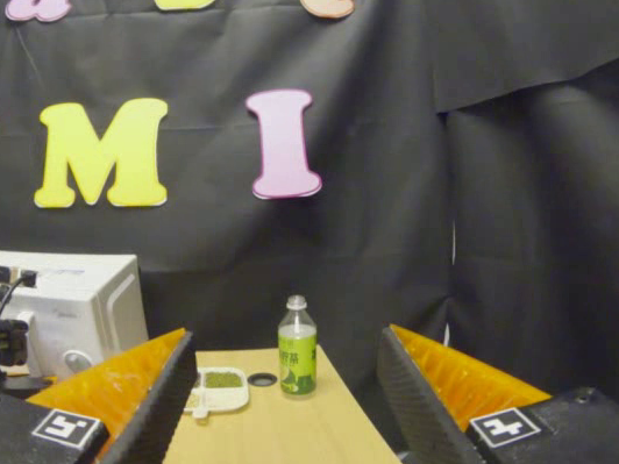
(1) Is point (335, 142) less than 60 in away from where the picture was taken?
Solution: yes
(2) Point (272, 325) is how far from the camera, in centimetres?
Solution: 86.0 cm or so.
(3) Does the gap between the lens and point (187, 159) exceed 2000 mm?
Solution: no
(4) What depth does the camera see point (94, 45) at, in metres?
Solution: Its depth is about 0.713 m.
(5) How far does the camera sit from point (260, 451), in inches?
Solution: Depth: 16.8 in.
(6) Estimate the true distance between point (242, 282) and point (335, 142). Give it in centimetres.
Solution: Straight line: 42.9 cm.
